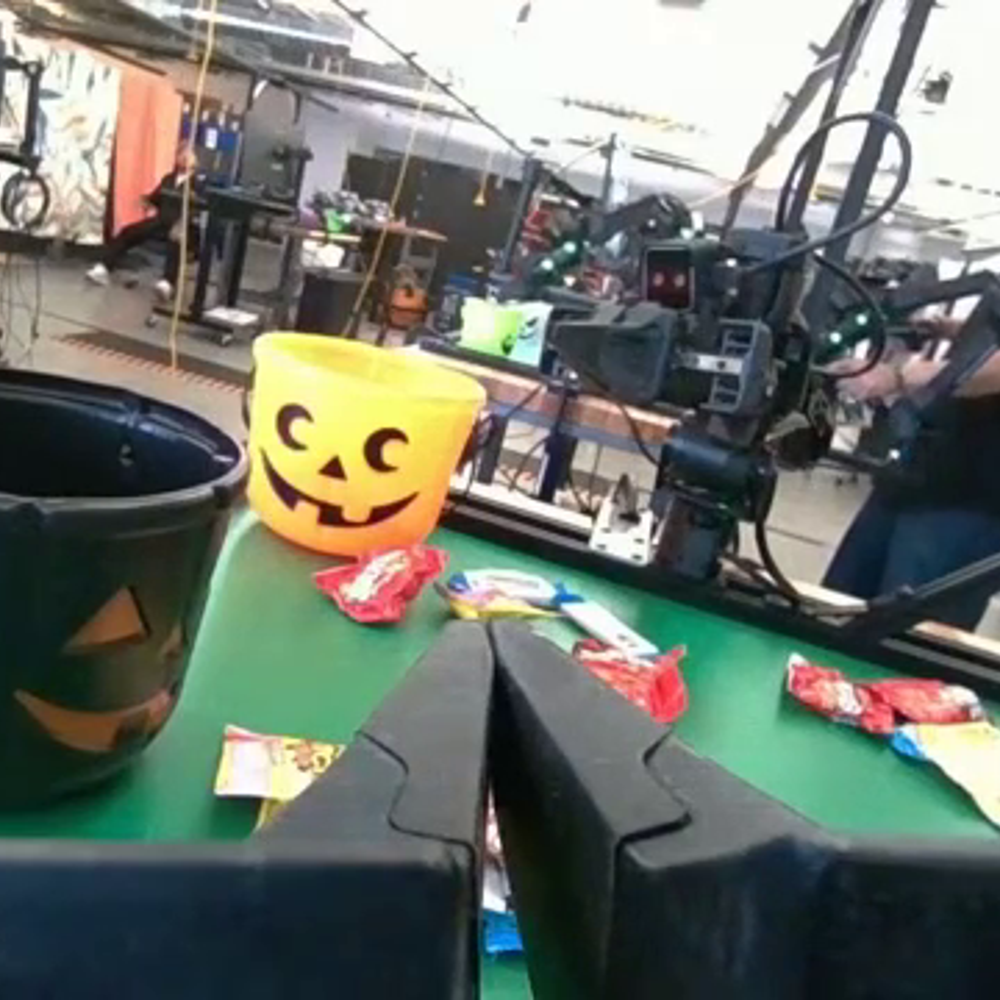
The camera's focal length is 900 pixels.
If the black bucket at column 1, row 501 were knocked straight sideways toward the closer of the photo's left and right edges, which edge would it head for, right or left?
(A) right (B) left
Answer: B
Suppose the image is cut in two down the middle and only the right piece is saved. Is the black bucket at column 1, row 501 in the saved piece?
(A) no (B) yes
Answer: A
Compared with the yellow packet at column 981, row 759, does the red packet at column 370, row 584 have more room between it and the photo's bottom edge?
(A) no (B) yes
Answer: B
Scanning this photo from top to bottom, which do you reach first, the yellow packet at column 981, row 759 or the red packet at column 370, row 584?
(A) the red packet (B) the yellow packet
Answer: A
